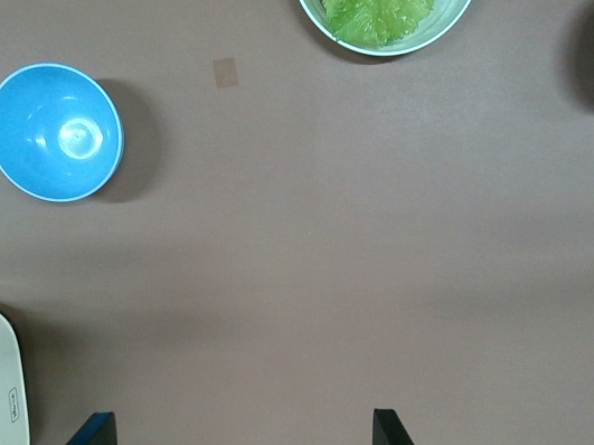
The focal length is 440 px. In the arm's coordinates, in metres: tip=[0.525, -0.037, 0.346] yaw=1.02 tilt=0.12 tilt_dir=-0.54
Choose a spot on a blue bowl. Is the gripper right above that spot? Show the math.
Blue bowl: at (55, 133)
Spot straight below the gripper: (264, 244)
Error right in the image ≈ -0.227 m
Error up in the image ≈ 0.131 m
Image right, in the arm's axes = (cos(yaw), sin(yaw)) = (cos(1.02), sin(1.02)) = (0.523, 0.852)
Image up, in the arm's axes = (-sin(yaw), cos(yaw)) = (-0.852, 0.523)
Move = error right × image right + error up × image up = -0.227 × (0.523, 0.852) + 0.131 × (-0.852, 0.523) = (-0.230, -0.125) m
Goal = tip + move = (0.525, -0.037) + (-0.230, -0.125) = (0.295, -0.162) m
Length of the move = √((-0.230)² + (-0.125)²) = 0.262 m
Lined up (within 0.02 m)? 0.262 ≥ 0.02, so no
